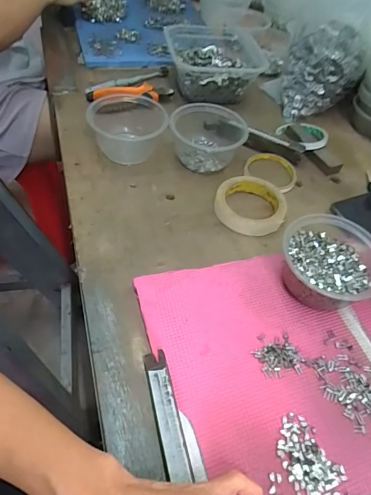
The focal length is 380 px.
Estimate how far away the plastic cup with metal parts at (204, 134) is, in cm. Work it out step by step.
Edges: (171, 132), (249, 132)
Actual size ≈ 12.0 cm
Apparent size = 249 − 171 = 78 px
Depth = focal length × actual size ÷ apparent size = 380 × 12.0 ÷ 78 = 58.5 cm
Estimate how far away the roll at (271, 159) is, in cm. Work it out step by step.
Edges: (247, 159), (296, 182)
Actual size ≈ 8.5 cm
Apparent size = √((296 − 247)² + (182 − 159)²) = 54 px
Depth = focal length × actual size ÷ apparent size = 380 × 8.5 ÷ 54 = 59.8 cm
